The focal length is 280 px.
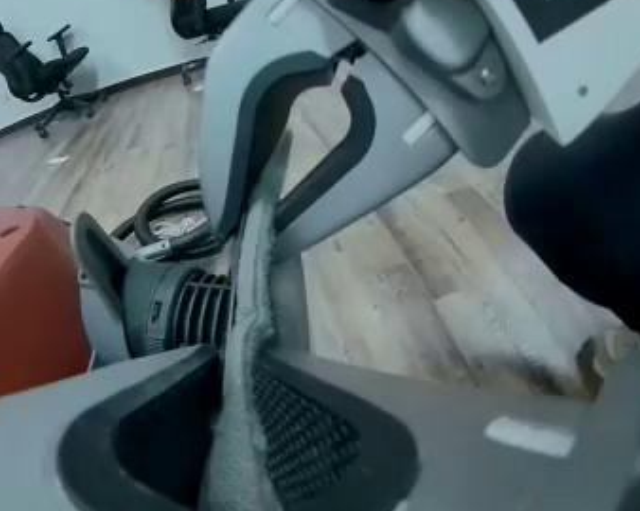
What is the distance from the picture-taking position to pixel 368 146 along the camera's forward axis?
0.351 ft

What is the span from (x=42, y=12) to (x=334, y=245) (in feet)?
9.280

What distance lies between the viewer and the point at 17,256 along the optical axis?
75mm

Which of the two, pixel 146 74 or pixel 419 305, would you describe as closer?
pixel 419 305

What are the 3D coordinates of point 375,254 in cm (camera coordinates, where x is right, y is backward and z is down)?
(12.4, -67.0, -0.1)

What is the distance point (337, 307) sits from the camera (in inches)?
23.05

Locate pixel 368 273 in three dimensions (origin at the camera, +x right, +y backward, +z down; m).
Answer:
(0.102, -0.637, 0.038)

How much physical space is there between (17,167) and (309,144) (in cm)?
176.7

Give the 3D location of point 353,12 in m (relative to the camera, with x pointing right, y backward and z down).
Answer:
(0.017, -0.079, -0.079)

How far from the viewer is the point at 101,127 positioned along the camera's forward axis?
1273 mm

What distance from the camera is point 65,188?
2.816 ft

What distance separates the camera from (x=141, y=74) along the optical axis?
5.868 ft

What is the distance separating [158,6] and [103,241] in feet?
8.438

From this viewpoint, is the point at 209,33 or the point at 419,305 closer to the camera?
the point at 419,305

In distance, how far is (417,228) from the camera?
0.722 metres

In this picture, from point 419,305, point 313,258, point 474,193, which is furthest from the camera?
point 474,193

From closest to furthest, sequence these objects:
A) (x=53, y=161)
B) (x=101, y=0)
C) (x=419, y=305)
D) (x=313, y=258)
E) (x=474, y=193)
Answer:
(x=419, y=305) < (x=313, y=258) < (x=474, y=193) < (x=53, y=161) < (x=101, y=0)

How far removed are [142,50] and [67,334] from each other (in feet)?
8.671

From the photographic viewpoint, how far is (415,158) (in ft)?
0.355

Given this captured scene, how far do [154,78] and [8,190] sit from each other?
5.251 ft

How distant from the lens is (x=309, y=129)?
1066 millimetres

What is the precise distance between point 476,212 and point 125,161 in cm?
126.9

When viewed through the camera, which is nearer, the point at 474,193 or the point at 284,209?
the point at 284,209
